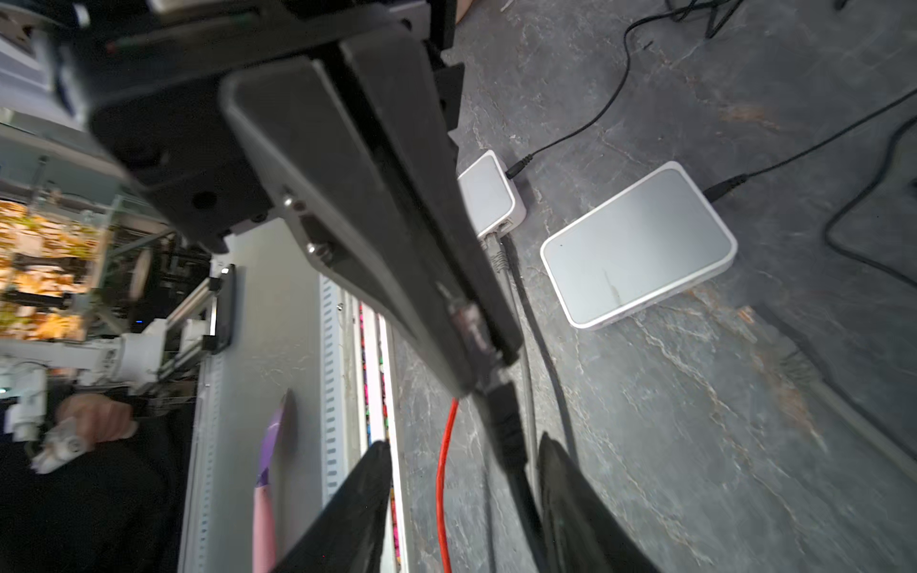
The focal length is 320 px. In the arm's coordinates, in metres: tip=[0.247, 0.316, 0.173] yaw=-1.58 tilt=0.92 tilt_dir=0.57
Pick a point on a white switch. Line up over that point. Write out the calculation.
White switch: at (641, 242)
Where the gripper would land: (598, 405)
Error right in the image ~ 0.042 m
Error up in the image ~ 0.096 m
Image right, in the arm's axes = (cos(yaw), sin(yaw)) = (cos(-1.58), sin(-1.58)) = (-0.009, -1.000)
Image up, in the arm's axes = (-sin(yaw), cos(yaw)) = (1.000, -0.009)
Move = error right * image right + error up * image up = 0.042 * (-0.009, -1.000) + 0.096 * (1.000, -0.009) = (0.096, -0.043) m
Goal = tip + move = (0.247, 0.316) + (0.096, -0.043) = (0.343, 0.273) m
Distance to move = sqrt(0.096**2 + (-0.043)**2) = 0.105 m
Lined up before moving (within 0.02 m)? 0.105 >= 0.02, so no
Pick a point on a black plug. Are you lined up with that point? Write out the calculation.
Black plug: at (502, 399)
Where the gripper would land: (598, 405)
Error right in the image ~ 0.022 m, after correcting for the viewing angle (in raw pixels, the point is left of the landing spot)
Error up in the image ~ 0.017 m
Image right, in the arm's axes = (cos(yaw), sin(yaw)) = (cos(-1.58), sin(-1.58)) = (-0.009, -1.000)
Image up, in the arm's axes = (-sin(yaw), cos(yaw)) = (1.000, -0.009)
Move = error right * image right + error up * image up = 0.022 * (-0.009, -1.000) + 0.017 * (1.000, -0.009) = (0.017, -0.022) m
Goal = tip + move = (0.247, 0.316) + (0.017, -0.022) = (0.264, 0.294) m
Distance to move = sqrt(0.017**2 + (-0.022)**2) = 0.028 m
Lined up (within 0.02 m)? 0.028 >= 0.02, so no
